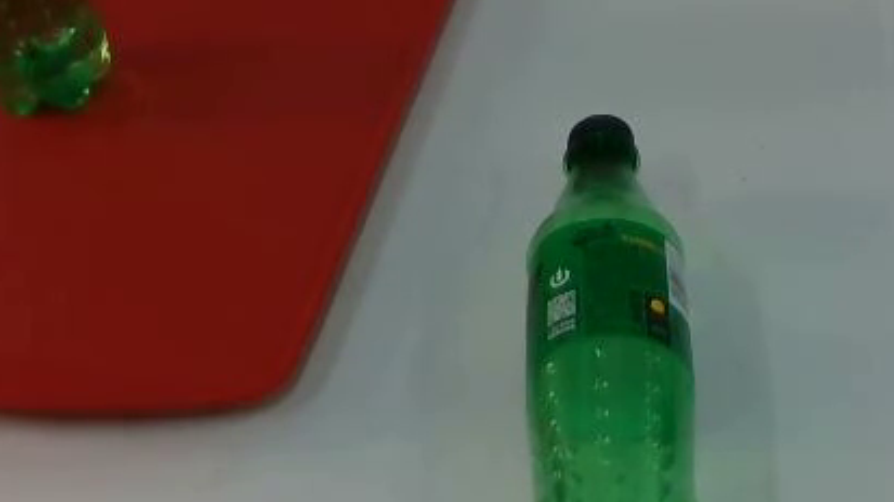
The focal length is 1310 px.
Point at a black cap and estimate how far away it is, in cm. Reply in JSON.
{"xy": [598, 137], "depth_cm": 54.8}
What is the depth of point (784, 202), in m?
0.575
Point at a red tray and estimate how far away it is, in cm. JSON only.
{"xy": [137, 254], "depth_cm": 57.7}
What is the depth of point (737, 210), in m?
0.574
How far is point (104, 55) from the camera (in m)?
0.648
